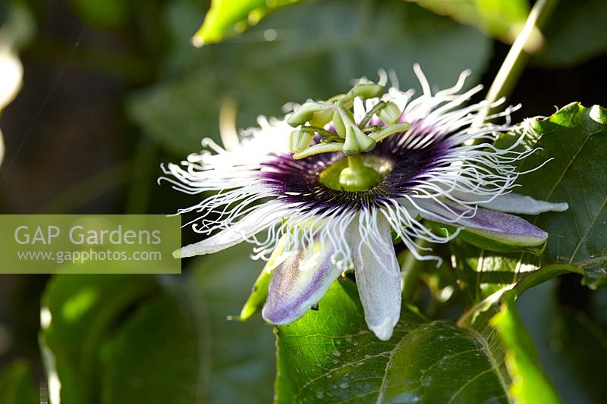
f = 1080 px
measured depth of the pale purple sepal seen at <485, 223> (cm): 19.2
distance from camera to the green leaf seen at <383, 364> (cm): 19.3
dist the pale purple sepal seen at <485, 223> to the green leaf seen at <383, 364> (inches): 1.2
